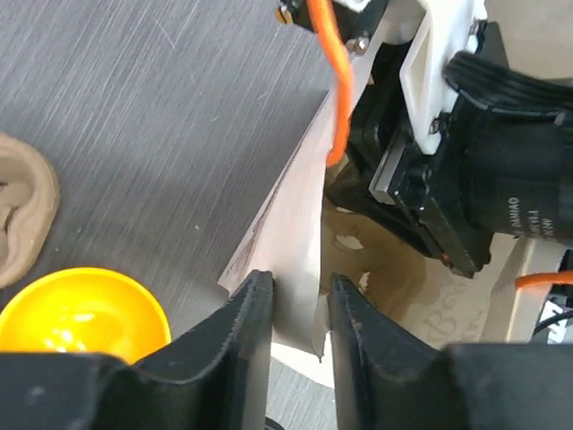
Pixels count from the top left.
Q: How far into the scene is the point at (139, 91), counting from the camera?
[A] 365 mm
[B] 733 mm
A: A
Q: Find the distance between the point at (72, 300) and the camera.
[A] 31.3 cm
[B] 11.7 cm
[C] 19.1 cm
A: A
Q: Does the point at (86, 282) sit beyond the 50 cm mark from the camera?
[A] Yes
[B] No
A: B
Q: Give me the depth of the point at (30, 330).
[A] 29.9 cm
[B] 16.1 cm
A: A
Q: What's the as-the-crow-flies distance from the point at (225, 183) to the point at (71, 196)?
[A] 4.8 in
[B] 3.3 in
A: A
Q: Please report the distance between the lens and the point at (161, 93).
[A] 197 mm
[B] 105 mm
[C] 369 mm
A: C
